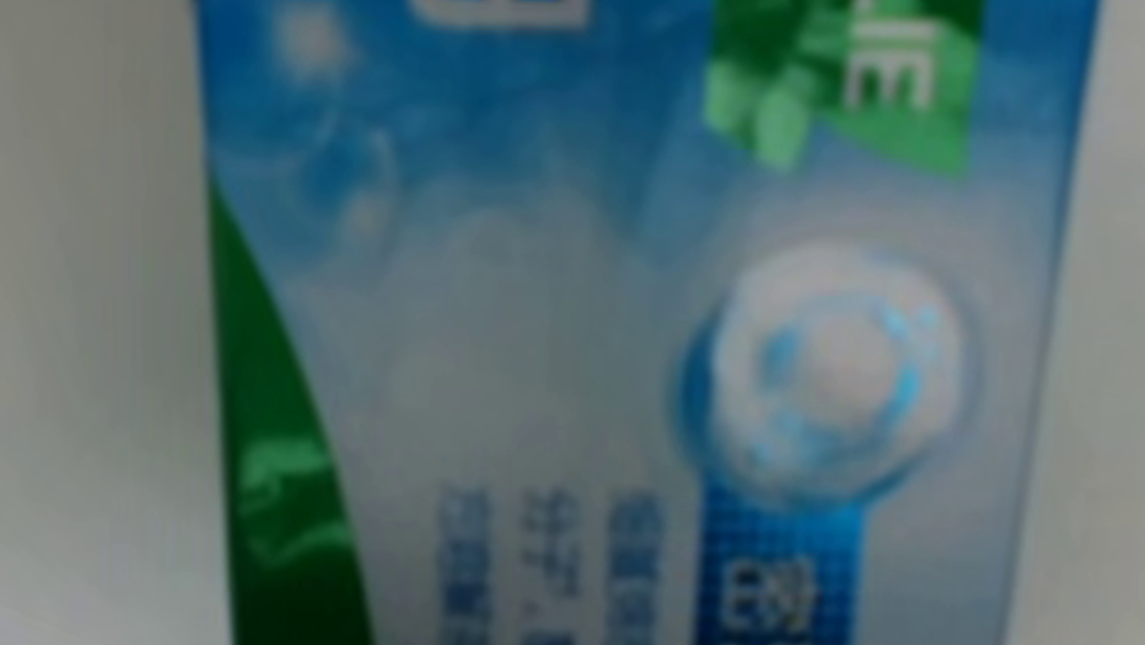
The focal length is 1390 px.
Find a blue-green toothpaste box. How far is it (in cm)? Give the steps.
Pixel: (639, 177)
Opposite edges: (226, 406), (1036, 406)
Span in pixels = 1036 - 226 = 810 px
Actual span ≈ 4.3 cm
Distance = focal length × actual span / span in pixels = 1390 × 4.3 / 810 = 7.4 cm
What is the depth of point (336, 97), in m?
0.071
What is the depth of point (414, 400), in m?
0.075
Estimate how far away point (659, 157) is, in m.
0.071
